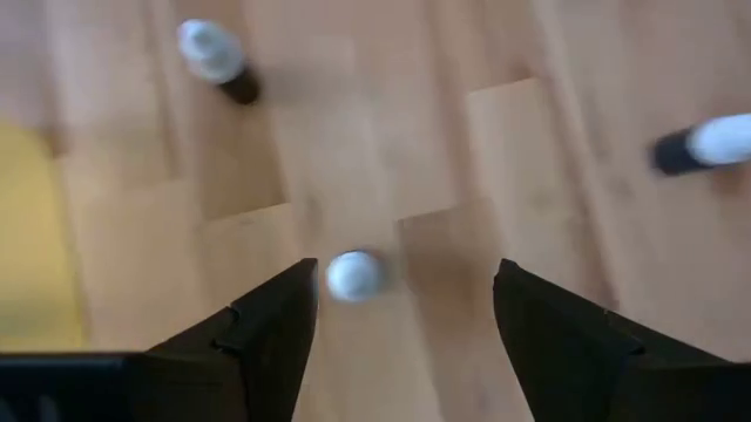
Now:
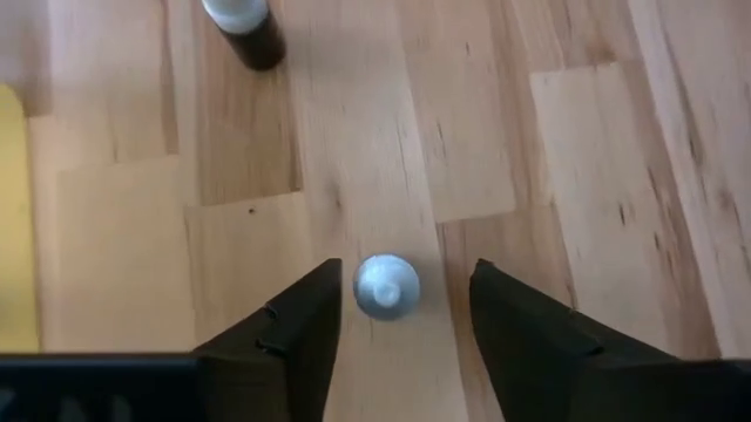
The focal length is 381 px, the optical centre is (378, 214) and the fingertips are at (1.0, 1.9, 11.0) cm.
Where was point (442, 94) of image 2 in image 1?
[393, 113]
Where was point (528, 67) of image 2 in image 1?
[463, 86]
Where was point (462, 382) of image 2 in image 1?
[423, 344]
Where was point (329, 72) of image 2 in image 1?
[301, 101]
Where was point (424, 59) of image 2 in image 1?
[375, 84]
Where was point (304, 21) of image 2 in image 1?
[277, 61]
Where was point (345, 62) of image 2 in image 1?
[313, 92]
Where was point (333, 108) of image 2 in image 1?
[307, 131]
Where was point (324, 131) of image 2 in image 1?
[300, 152]
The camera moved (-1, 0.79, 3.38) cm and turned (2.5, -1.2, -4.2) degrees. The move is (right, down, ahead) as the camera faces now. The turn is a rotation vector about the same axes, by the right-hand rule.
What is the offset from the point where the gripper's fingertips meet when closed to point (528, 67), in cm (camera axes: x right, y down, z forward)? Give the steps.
In image 1: (463, 86)
Lens distortion: small
Without the rotation = (463, 86) rotated by (-2.5, 1.2, 4.2) degrees = (479, 110)
Parallax in x = 479 - 528 = -49 px
Pixels from centre = 479 - 378 = 101 px
Depth = (focal length * move right - pixels from centre * move ahead) / parallax = (381 * (-1) - 101 * 3.38) / (-49) = (-381 - 341.38) / (-49) = -722.38 / (-49) = 14.7 cm
Right of the camera = (x - centre x) * depth / focal length = (528 - 378) * 14.7 / 381 = 5.8 cm
Down from the camera = (y - centre y) * depth / focal length = (67 - 214) * 14.7 / 381 = -5.7 cm
From the fingertips = (right, down, depth) - fingertips = (5.8, -5.7, 14.7) - (1.0, 1.9, 11.0) = (4.8, -7.6, 3.7) cm
Between the fingers? no
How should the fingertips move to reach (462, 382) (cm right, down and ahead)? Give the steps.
In image 1: (423, 344)
Lens distortion: small
Without the rotation = (423, 344) rotated by (-2.5, 1.2, 4.2) degrees = (421, 367)
Parallax in x = 421 - 462 = -41 px
Pixels from centre = 421 - 378 = 43 px
Depth = (focal length * move right - pixels from centre * move ahead) / parallax = (381 * (-1) - 43 * 3.38) / (-41) = (-381 - 145.34) / (-41) = -526.34 / (-41) = 12.8 cm
Right of the camera = (x - centre x) * depth / focal length = (462 - 378) * 12.8 / 381 = 2.8 cm
Down from the camera = (y - centre y) * depth / focal length = (382 - 214) * 12.8 / 381 = 5.6 cm
From the fingertips = (right, down, depth) - fingertips = (2.8, 5.6, 12.8) - (1.0, 1.9, 11.0) = (1.8, 3.7, 1.8) cm
Between the fingers? no
